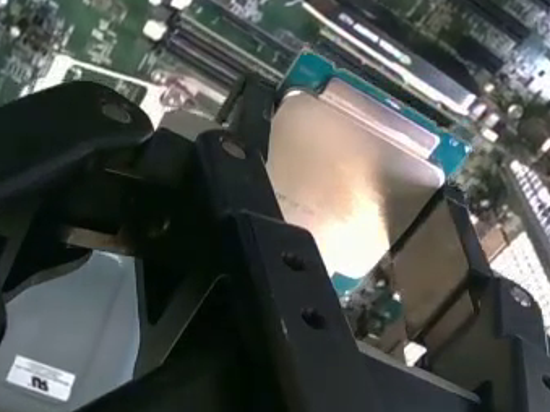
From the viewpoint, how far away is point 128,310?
391 millimetres

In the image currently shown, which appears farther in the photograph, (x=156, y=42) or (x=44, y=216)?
(x=156, y=42)

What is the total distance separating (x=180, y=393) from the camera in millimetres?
73

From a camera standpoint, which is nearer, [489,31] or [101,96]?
[101,96]

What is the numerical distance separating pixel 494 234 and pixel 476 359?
0.930ft

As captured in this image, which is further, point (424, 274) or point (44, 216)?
point (424, 274)

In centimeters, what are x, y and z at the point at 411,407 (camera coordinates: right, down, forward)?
(1.8, 2.6, 8.3)

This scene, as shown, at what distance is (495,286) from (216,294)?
0.06m

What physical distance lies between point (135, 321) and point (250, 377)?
32.6 centimetres

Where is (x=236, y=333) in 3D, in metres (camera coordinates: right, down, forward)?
(-0.005, 0.016, 0.082)

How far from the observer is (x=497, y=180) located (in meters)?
0.38

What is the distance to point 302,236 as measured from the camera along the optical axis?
94 millimetres

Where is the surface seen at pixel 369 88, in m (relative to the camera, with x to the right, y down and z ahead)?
(0.020, -0.025, 0.134)

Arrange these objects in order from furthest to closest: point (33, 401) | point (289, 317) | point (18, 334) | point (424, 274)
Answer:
point (18, 334), point (33, 401), point (424, 274), point (289, 317)

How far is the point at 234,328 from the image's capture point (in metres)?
0.08

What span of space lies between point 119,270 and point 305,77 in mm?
303

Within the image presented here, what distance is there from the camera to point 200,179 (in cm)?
10.3

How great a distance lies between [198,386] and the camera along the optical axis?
0.07 metres

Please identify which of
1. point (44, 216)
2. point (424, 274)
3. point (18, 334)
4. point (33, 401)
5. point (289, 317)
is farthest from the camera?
point (18, 334)

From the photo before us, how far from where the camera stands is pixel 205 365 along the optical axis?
7.8cm

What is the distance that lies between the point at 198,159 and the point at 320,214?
4.9 centimetres

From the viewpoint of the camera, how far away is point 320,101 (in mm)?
132
